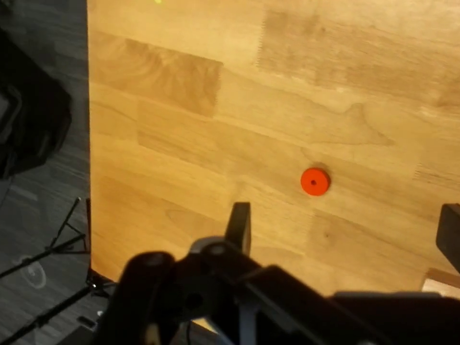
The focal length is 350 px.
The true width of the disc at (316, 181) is 37 mm.
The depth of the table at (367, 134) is 411 mm.
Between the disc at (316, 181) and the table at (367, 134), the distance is 85 mm.
